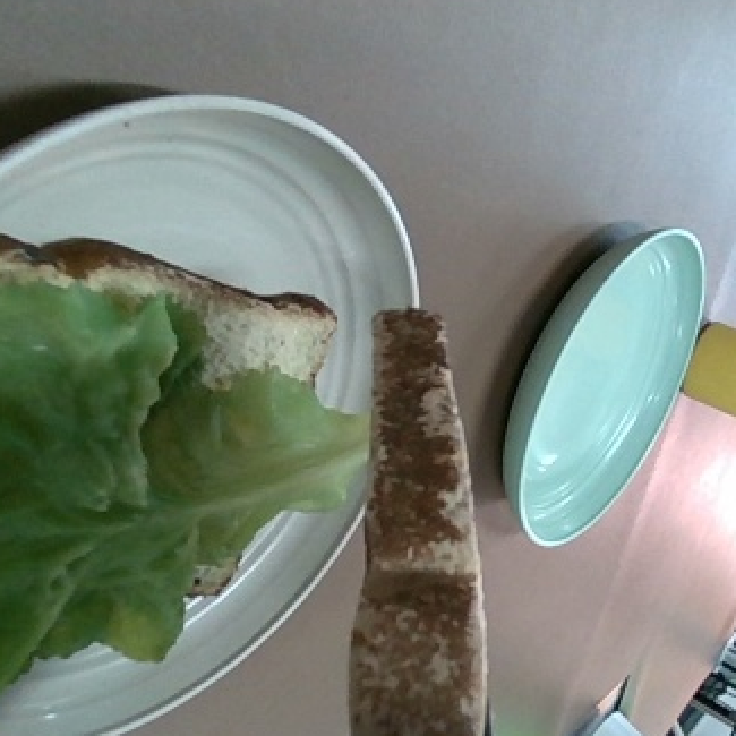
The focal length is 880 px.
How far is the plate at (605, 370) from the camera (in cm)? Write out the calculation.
True size ≈ 19.0 cm
Edge pixels: (526, 531), (677, 229)
Size in the image = √((677 − 526)² + (531 − 229)²) = 338 px
Depth = focal length × true size ÷ size in the image = 880 × 19.0 ÷ 338 = 49.5 cm
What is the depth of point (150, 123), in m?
0.210
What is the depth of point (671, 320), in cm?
56.6
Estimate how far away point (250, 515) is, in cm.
23.8
